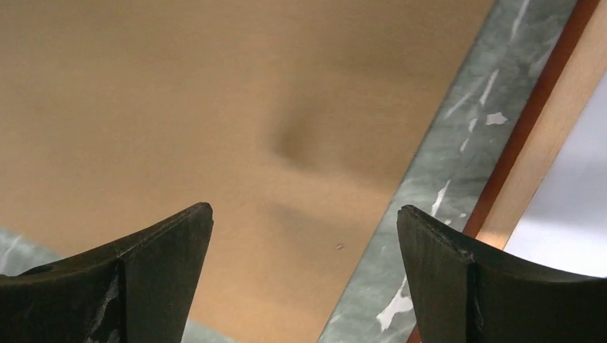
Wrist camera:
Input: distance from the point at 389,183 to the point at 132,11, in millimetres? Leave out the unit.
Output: 170
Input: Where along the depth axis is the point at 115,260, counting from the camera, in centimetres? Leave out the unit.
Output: 8.5
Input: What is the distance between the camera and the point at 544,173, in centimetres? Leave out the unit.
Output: 14.3
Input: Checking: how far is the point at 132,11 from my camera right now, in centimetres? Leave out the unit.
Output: 18.5
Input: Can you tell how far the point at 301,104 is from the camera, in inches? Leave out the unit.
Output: 7.0
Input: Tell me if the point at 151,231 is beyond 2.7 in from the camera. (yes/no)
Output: yes
